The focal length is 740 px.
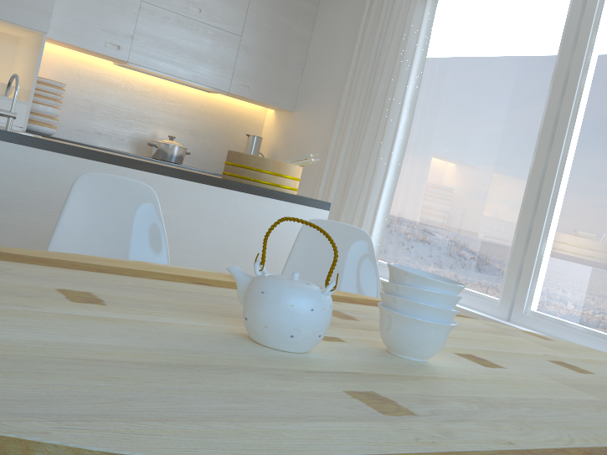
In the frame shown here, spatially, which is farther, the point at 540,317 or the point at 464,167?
the point at 464,167

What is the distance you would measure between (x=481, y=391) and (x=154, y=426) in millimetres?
678

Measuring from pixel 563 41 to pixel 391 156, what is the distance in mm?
1223

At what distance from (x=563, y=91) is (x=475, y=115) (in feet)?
1.93

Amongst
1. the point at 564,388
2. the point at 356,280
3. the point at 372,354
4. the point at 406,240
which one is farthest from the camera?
the point at 406,240

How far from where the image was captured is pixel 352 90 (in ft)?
16.7

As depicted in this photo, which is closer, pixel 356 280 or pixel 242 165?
pixel 356 280

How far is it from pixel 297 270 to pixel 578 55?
223cm

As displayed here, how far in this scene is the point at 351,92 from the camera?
511 cm

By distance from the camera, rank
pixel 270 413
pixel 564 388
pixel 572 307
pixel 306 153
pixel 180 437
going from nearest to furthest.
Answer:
pixel 180 437 → pixel 270 413 → pixel 564 388 → pixel 572 307 → pixel 306 153

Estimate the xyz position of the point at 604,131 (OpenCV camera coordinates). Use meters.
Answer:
(1.50, -0.48, 3.72)

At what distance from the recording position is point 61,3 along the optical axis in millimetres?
4584

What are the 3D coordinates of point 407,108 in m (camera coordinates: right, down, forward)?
(0.65, -0.75, 4.66)

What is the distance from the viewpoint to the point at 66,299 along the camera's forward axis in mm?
1199

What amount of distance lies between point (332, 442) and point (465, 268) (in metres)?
3.59

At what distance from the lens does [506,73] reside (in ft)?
14.0

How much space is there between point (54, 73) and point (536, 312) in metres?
3.47

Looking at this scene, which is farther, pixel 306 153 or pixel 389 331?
pixel 306 153

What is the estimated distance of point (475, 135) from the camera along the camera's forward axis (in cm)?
437

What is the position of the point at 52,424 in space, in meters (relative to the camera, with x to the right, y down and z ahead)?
(-0.23, 0.18, 0.68)

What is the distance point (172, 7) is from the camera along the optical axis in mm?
5012

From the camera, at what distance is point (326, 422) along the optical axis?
0.88 meters

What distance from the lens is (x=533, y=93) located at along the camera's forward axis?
4093 millimetres
